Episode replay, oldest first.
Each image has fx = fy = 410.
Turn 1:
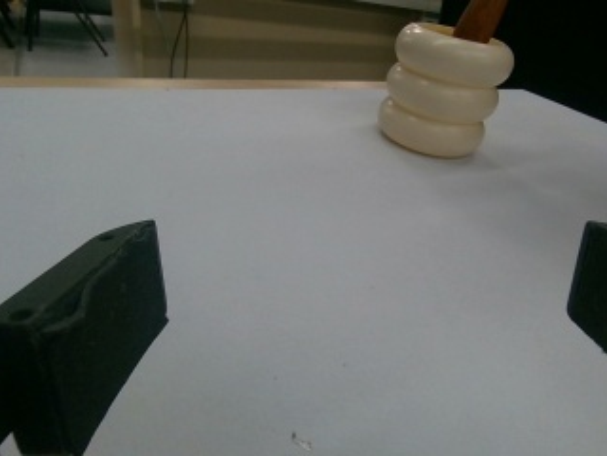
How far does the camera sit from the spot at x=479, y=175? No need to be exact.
It's roughly 14 in from the lens.
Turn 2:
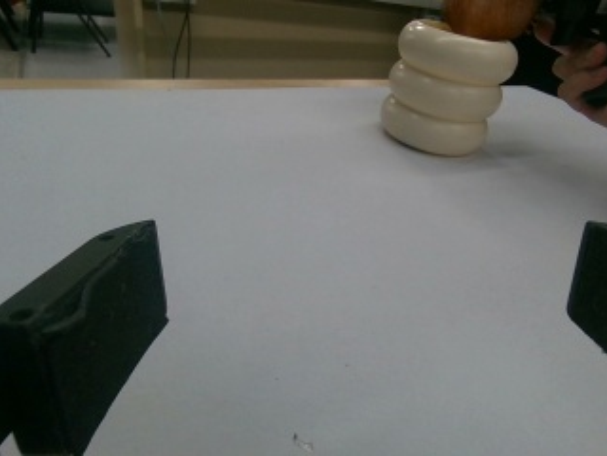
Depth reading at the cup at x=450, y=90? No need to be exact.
Somewhere near 13 in.
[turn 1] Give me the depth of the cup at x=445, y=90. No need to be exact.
About 13 in.
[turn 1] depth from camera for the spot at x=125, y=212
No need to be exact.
The depth is 9 in.
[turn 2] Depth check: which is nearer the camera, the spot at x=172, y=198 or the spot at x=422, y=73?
The spot at x=172, y=198 is nearer the lens.
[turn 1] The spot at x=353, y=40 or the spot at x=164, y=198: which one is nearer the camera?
The spot at x=164, y=198, by the look of it.
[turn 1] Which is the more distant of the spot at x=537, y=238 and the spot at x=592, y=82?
The spot at x=592, y=82.
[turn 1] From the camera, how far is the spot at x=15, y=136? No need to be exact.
Its depth is about 11 in.
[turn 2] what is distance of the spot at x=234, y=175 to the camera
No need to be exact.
11 in, roughly.
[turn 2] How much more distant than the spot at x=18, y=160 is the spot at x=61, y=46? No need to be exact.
Approximately 108 in.
